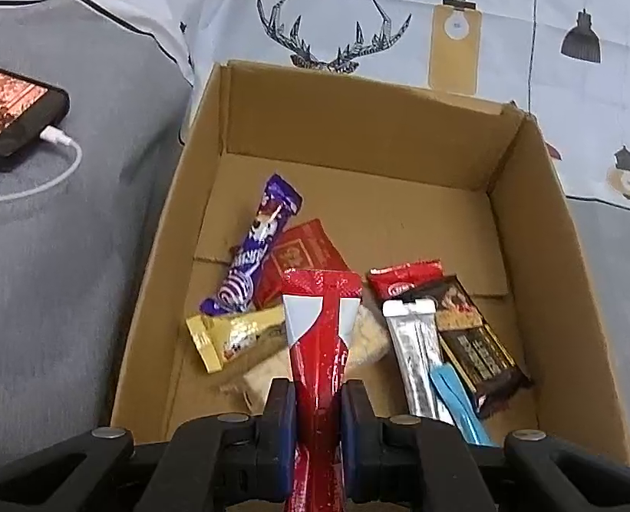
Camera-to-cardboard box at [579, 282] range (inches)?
Estimated at 14.4 inches.
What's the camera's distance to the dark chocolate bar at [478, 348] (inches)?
Roughly 15.7 inches.
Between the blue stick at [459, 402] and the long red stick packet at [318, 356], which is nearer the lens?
Looks like the long red stick packet.
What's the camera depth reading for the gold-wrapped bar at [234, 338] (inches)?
14.9 inches.
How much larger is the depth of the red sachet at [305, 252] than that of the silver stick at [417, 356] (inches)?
2.6 inches behind.
